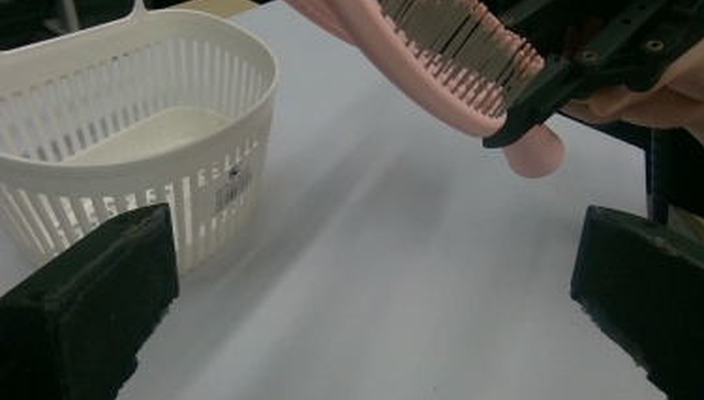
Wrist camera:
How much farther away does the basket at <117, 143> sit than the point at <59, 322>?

About 0.204 meters.

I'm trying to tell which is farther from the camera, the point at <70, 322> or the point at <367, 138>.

The point at <367, 138> sits farther back.

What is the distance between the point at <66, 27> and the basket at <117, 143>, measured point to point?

roughly 1.695 meters

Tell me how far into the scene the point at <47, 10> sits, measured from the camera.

Roughly 1.635 meters.

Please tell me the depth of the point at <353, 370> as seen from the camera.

Looks like 0.225 meters.

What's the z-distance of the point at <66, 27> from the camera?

About 1.511 meters from the camera.

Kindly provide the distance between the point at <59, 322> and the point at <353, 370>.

Looks like 0.192 meters.

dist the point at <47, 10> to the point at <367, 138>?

Roughly 1.946 meters.

